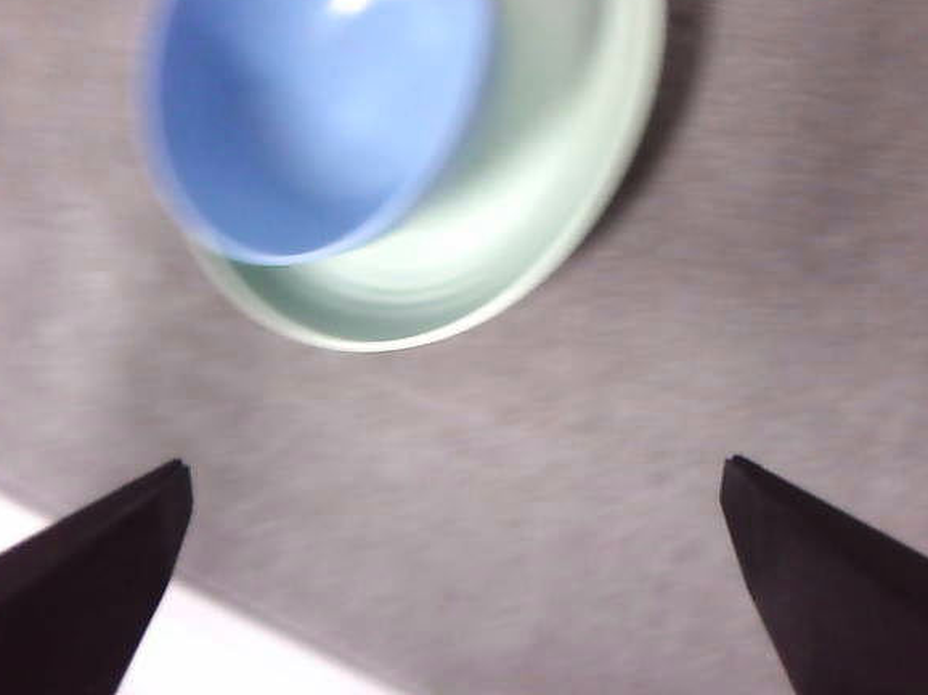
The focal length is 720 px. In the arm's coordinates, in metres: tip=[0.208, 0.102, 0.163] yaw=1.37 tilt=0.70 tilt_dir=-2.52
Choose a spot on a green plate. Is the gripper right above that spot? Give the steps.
Green plate: pixel (551, 142)
Where the gripper would land: (670, 431)
Offset right in the picture ≈ -0.039 m
Offset up in the picture ≈ 0.099 m
Picture right, in the arm's axes = (cos(yaw), sin(yaw)) = (cos(1.37), sin(1.37)) = (0.199, 0.980)
Picture up, in the arm's axes = (-sin(yaw), cos(yaw)) = (-0.980, 0.199)
Move = offset right × picture right + offset up × picture up = -0.039 × (0.199, 0.980) + 0.099 × (-0.980, 0.199) = (-0.105, -0.019) m
New position = tip + move = (0.208, 0.102) + (-0.105, -0.019) = (0.103, 0.083) m
Length of the move = √((-0.105)² + (-0.019)²) = 0.107 m
Lined up (within 0.02 m)? 0.107 ≥ 0.02, so no
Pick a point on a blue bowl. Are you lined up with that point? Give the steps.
Blue bowl: pixel (320, 52)
Where the gripper would land: (670, 431)
Offset right in the picture ≈ -0.134 m
Offset up in the picture ≈ 0.148 m
Picture right, in the arm's axes = (cos(yaw), sin(yaw)) = (cos(1.37), sin(1.37)) = (0.199, 0.980)
Picture up, in the arm's axes = (-sin(yaw), cos(yaw)) = (-0.980, 0.199)
Move = offset right × picture right + offset up × picture up = -0.134 × (0.199, 0.980) + 0.148 × (-0.980, 0.199) = (-0.172, -0.102) m
New position = tip + move = (0.208, 0.102) + (-0.172, -0.102) = (0.036, 0.000) m
Length of the move = √((-0.172)² + (-0.102)²) = 0.200 m
Lined up (within 0.02 m)? 0.200 ≥ 0.02, so no
